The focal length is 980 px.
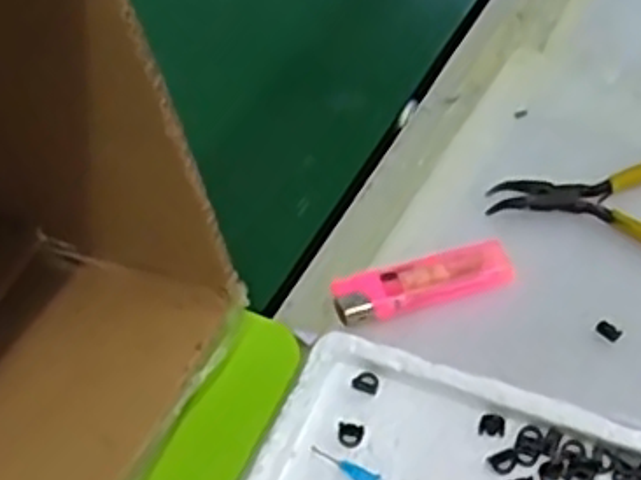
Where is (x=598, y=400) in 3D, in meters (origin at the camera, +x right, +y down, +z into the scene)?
(0.118, 0.068, 0.406)

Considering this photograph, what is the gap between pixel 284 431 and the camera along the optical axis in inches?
14.95

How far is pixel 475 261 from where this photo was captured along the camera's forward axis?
1.403 ft

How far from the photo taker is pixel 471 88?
501 mm

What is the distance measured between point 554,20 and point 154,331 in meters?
0.274

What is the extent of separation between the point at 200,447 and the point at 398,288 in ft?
0.352

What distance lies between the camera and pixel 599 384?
1.334 ft

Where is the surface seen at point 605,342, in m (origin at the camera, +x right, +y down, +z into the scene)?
(0.123, 0.044, 0.413)

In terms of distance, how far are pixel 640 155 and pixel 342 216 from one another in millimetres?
152

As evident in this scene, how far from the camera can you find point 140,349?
0.411 m

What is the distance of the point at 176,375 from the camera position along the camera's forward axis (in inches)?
15.76

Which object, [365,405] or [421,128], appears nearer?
[365,405]

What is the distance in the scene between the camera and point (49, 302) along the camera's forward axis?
438 millimetres

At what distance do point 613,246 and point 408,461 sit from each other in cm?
14.2

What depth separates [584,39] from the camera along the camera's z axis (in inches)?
20.14

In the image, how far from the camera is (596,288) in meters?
0.422

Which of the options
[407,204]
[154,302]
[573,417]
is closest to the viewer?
[573,417]

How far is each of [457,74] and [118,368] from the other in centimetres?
23.2

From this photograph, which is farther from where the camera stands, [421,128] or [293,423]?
[421,128]

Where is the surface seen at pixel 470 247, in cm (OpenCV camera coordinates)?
(6.6, 0.3, 43.0)

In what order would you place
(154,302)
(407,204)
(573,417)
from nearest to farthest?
(573,417), (154,302), (407,204)

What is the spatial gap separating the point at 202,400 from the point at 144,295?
0.056 meters
